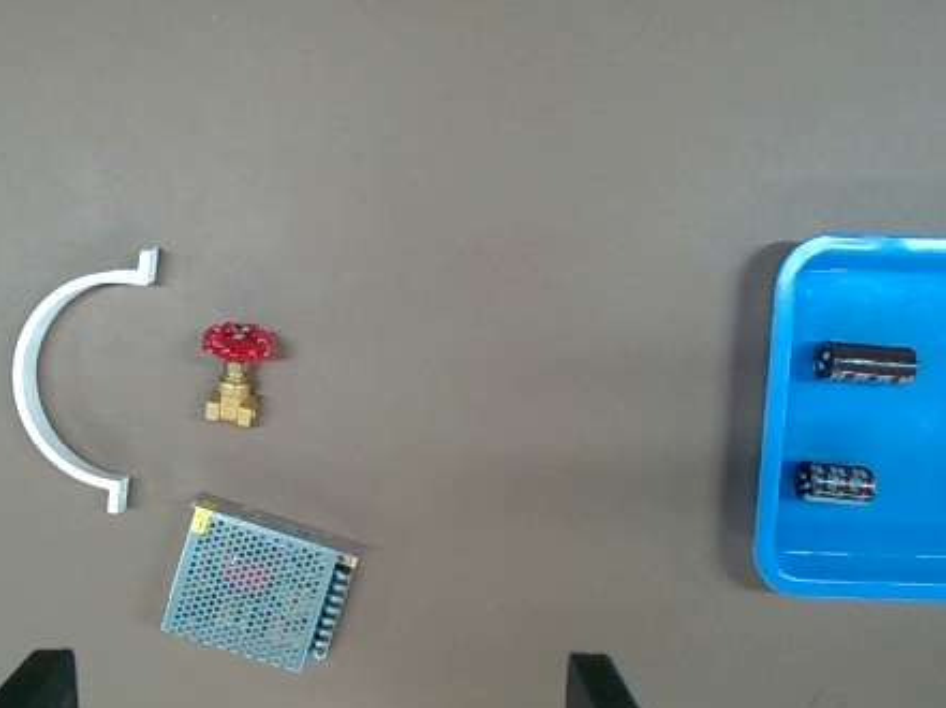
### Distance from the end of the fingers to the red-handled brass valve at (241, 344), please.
44.8 centimeters.

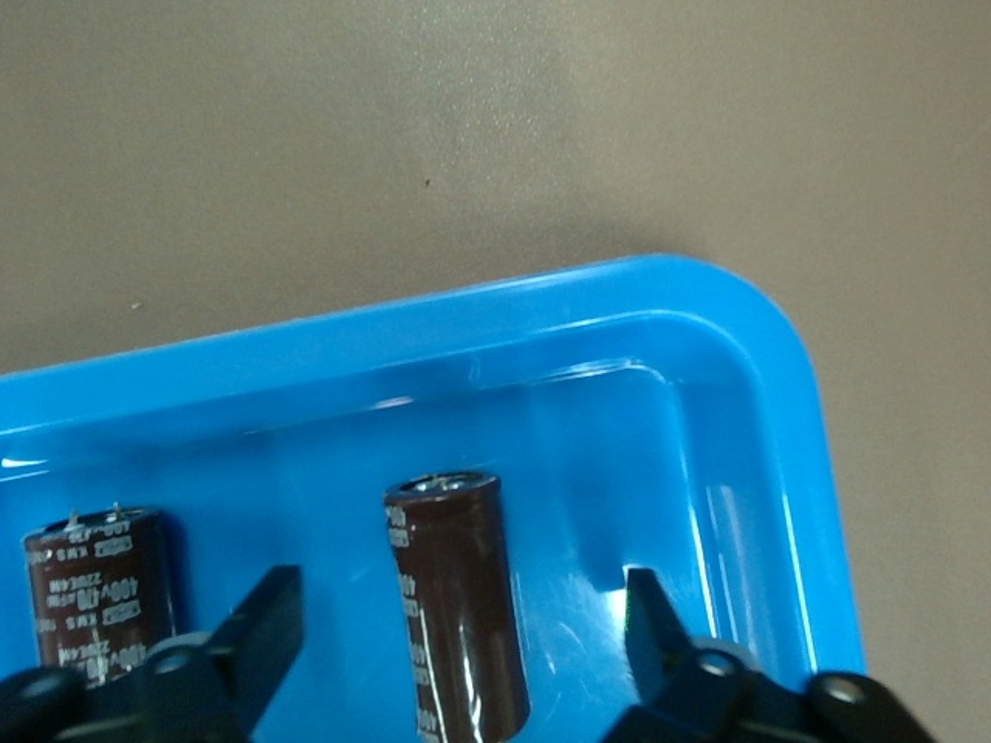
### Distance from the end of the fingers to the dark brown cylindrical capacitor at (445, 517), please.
4.1 centimeters.

